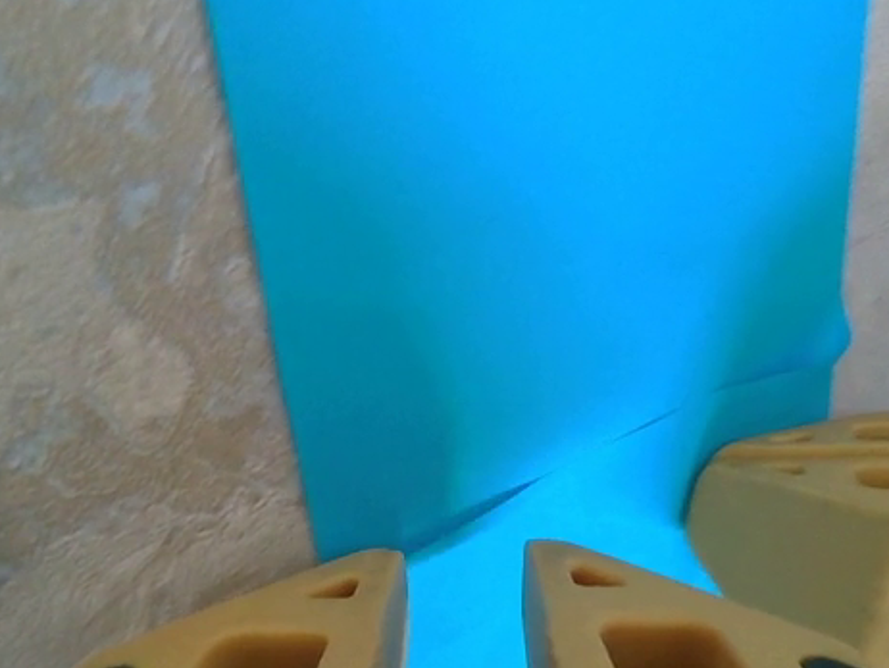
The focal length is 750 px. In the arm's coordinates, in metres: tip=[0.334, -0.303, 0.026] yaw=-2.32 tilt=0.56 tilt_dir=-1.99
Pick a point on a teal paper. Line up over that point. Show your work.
Teal paper: at (543, 83)
Going straight down, the gripper lands at: (429, 544)
Error right in the image ≈ 0.014 m
Error up in the image ≈ 0.060 m
Image right, in the arm's axes = (cos(yaw), sin(yaw)) = (cos(-2.32), sin(-2.32)) = (-0.681, -0.732)
Image up, in the arm's axes = (-sin(yaw), cos(yaw)) = (0.732, -0.681)
Move = error right * image right + error up * image up = 0.014 * (-0.681, -0.732) + 0.060 * (0.732, -0.681) = (0.034, -0.051) m
Goal = tip + move = (0.334, -0.303) + (0.034, -0.051) = (0.368, -0.354) m
Distance to move = sqrt(0.034^2 + (-0.051)^2) = 0.061 m
Lined up before moving (within 0.02 m)? 0.061 >= 0.02, so no
